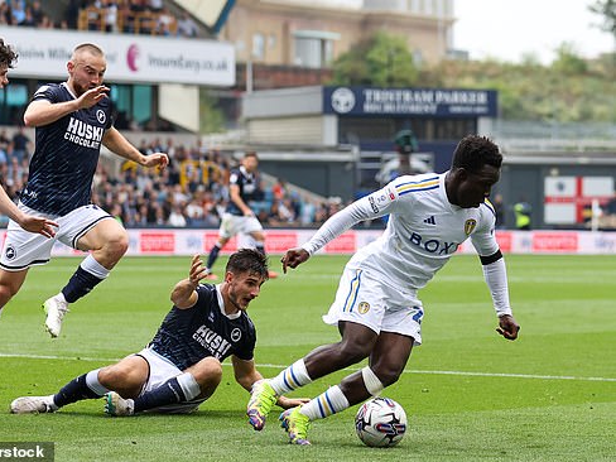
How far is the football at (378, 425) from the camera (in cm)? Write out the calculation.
Opposite edges: (354, 422), (407, 423)
True size ≈ 31.3 cm
Size in the image = √((407 − 354)² + (423 − 422)²) = 53 px
Focal length ≈ 2840 px
Distance from the camera = focal length × true size ÷ size in the image = 2840 × 31.3 ÷ 53 = 1677.2 cm
